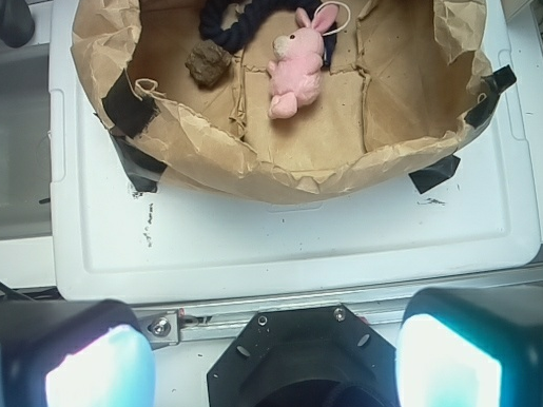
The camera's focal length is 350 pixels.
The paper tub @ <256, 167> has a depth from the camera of sixteen centimetres.
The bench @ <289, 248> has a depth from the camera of twenty-eight centimetres.
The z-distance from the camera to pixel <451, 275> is twenty-eight centimetres.
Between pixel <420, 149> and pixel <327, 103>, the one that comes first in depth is pixel <420, 149>.
